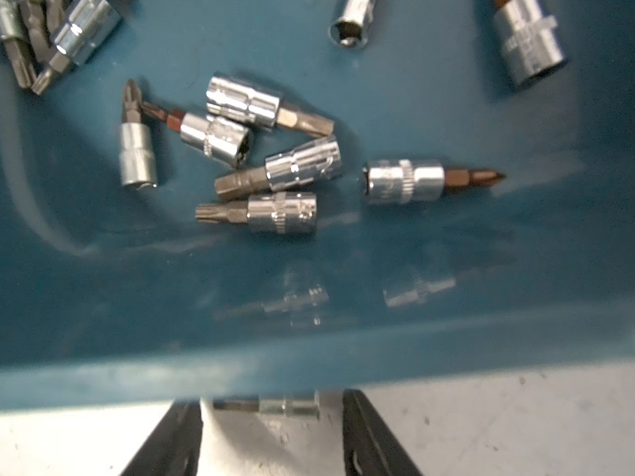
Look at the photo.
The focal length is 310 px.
Prompt: What distance is the surface at 287,28 from the camera at? Roughly is fine.
Response: Approx. 9 centimetres

Prompt: What depth would a depth sensor at the camera report for the surface at 110,171? Roughly is fine.
Response: Approx. 10 centimetres

Prompt: Is the surface at 159,89 nearer than 22 centimetres to the camera or not? (Y/N)
Response: Y

